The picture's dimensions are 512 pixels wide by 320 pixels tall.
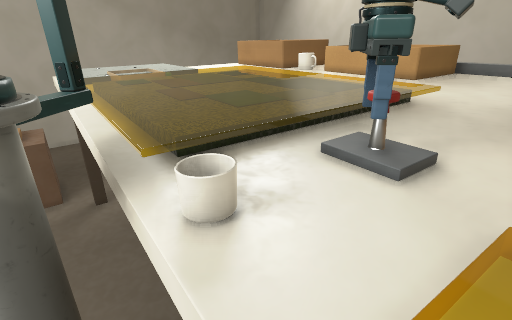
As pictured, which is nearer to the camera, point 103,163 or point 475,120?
point 103,163

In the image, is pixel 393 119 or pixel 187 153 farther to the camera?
pixel 393 119

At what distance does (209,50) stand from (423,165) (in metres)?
3.55

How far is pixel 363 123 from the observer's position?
0.66 metres

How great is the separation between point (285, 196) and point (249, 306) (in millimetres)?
165

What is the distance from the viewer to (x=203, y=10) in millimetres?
3425

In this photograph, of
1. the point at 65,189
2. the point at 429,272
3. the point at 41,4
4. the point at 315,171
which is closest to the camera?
the point at 429,272

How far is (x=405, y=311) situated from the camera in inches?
8.22

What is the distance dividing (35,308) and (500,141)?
0.78 m

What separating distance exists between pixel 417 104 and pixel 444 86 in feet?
1.26

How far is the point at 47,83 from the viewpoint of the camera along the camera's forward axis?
279.7 centimetres

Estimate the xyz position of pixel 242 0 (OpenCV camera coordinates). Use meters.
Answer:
(-0.166, -1.962, 3.661)

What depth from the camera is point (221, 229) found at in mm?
303

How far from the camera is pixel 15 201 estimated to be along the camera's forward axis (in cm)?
36.1

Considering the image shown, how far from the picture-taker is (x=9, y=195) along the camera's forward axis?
353 millimetres

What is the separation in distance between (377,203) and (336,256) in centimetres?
11.2

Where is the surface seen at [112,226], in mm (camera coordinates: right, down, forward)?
(-818, 379, 1697)

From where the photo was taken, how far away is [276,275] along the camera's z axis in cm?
24.3

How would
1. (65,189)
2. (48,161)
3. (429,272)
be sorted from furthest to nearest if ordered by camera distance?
(65,189), (48,161), (429,272)

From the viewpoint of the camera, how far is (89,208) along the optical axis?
1.88 m

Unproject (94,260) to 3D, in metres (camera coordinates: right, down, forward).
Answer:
(-0.780, 0.485, 1.437)

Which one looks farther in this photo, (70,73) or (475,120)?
(475,120)

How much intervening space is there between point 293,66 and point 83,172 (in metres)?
1.85
